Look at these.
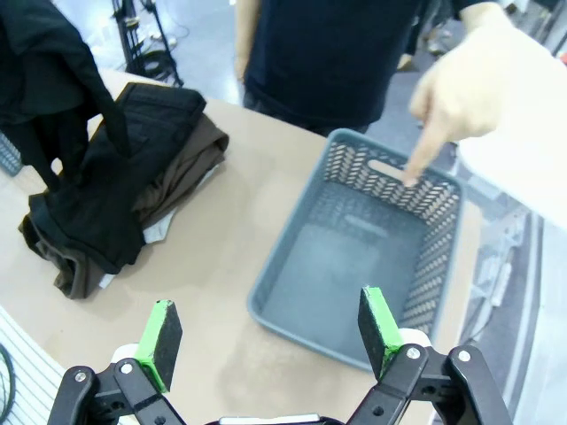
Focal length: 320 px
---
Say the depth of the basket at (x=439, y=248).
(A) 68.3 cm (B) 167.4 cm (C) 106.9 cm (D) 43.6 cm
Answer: D
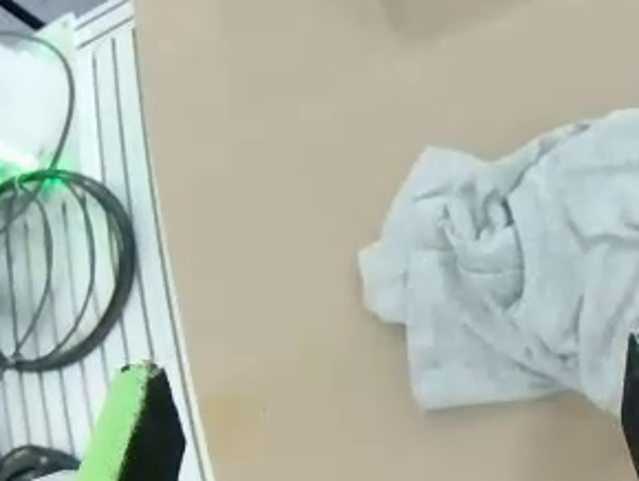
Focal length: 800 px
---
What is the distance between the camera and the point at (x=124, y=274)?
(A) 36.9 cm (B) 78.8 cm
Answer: B
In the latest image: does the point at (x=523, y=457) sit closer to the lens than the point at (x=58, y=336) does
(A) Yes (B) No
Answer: A
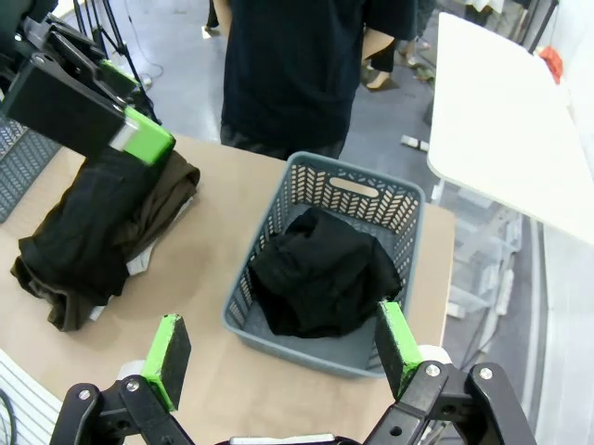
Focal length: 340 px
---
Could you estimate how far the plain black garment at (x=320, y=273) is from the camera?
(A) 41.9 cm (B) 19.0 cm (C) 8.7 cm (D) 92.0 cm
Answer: A
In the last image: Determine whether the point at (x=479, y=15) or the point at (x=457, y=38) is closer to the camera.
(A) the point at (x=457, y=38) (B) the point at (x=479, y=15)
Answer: A
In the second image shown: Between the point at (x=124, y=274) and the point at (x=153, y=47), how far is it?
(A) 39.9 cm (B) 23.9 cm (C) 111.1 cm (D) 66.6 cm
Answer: B
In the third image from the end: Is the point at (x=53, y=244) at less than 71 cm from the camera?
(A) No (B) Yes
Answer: B
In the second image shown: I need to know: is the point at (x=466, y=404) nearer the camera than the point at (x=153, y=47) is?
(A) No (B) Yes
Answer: B
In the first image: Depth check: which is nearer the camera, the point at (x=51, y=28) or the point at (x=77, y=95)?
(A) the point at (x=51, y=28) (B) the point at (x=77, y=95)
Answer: A
